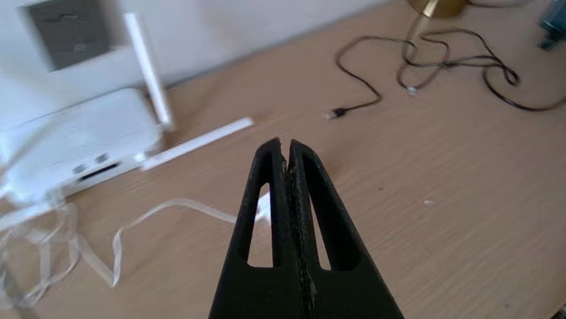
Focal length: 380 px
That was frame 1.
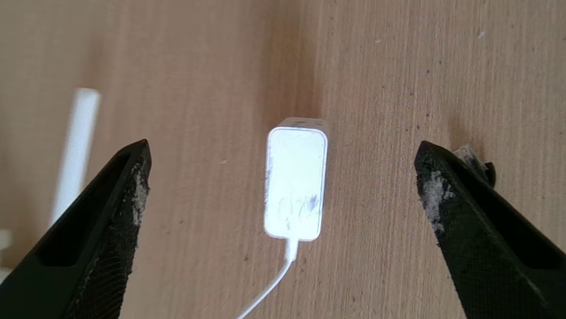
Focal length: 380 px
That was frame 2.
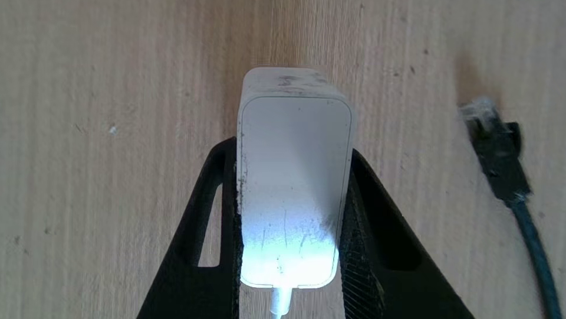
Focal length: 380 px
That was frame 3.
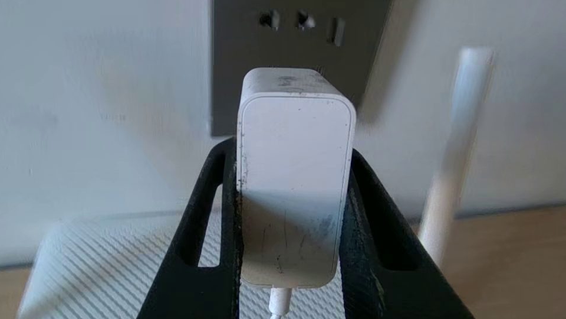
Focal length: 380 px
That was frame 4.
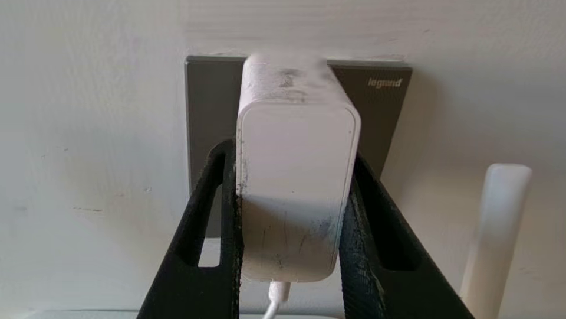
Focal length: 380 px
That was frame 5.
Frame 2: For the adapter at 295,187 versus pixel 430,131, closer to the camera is the adapter at 295,187.
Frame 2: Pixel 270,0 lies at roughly 246 millimetres from the camera.
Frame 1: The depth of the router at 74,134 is 496 millimetres.
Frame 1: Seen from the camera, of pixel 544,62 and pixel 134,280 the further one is pixel 544,62.
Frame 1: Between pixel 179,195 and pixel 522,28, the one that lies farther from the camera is pixel 522,28.
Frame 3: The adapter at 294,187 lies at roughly 100 millimetres from the camera.
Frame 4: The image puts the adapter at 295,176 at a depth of 96 millimetres.
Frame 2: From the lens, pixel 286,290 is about 226 millimetres away.
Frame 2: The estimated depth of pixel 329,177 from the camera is 230 millimetres.
